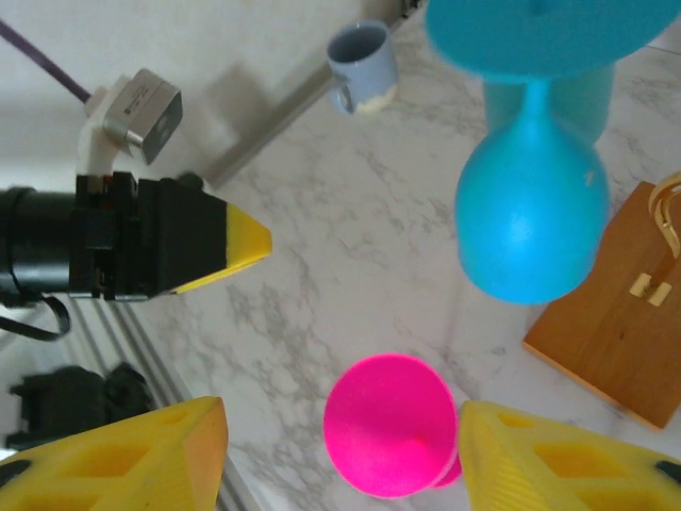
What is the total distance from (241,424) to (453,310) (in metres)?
0.263

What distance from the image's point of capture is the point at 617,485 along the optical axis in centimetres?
5.9

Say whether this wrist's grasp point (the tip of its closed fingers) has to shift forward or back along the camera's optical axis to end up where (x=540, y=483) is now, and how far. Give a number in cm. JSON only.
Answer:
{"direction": "back", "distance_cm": 3.4}

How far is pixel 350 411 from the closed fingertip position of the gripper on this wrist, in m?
0.177

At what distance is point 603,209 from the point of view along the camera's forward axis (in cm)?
20.1

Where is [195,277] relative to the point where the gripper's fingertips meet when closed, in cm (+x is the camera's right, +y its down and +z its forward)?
(-7.5, -2.7, 12.1)

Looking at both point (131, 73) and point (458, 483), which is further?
point (131, 73)

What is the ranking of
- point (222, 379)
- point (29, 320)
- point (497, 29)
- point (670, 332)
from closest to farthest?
point (497, 29) < point (670, 332) < point (222, 379) < point (29, 320)

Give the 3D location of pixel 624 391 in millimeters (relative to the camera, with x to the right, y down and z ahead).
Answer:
(236, 110, 344)

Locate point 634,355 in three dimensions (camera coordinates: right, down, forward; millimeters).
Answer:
(251, 82, 353)

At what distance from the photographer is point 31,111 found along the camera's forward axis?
503 mm

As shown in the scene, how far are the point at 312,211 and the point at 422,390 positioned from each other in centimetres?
35.9

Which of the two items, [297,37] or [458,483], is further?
[297,37]

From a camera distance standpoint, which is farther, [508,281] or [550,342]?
[550,342]

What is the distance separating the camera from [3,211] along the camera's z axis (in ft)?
0.668

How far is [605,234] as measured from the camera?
410 mm

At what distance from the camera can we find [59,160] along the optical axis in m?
0.553

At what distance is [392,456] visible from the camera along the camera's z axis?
0.785 feet

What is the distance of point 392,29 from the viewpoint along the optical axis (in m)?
0.738

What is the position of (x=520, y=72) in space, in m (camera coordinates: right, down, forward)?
(0.052, -0.053, 0.119)

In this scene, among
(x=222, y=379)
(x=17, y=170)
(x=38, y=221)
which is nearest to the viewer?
(x=38, y=221)

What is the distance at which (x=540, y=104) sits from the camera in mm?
163

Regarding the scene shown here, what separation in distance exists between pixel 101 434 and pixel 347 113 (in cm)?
56.3

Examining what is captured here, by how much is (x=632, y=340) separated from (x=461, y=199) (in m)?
0.257

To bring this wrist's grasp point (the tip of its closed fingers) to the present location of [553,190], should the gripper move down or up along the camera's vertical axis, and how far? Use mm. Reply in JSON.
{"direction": "up", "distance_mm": 66}

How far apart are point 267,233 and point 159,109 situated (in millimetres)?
91

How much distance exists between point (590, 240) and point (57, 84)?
1.939 ft
